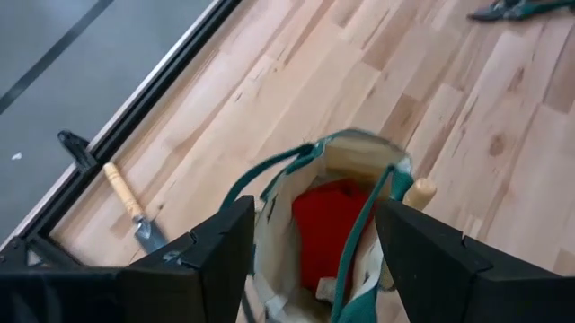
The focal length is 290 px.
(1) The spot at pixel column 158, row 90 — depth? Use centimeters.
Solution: About 45.1 cm.
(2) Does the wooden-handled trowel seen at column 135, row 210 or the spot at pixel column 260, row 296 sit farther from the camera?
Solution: The more distant is the wooden-handled trowel seen at column 135, row 210.
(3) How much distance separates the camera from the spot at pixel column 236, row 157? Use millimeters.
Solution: It's about 426 mm away.
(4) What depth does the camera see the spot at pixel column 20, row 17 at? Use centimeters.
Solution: It's roughly 163.5 cm from the lens.
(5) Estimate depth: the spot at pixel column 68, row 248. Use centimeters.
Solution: 39.5 cm, roughly.
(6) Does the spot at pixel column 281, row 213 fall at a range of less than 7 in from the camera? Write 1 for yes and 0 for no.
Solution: 0
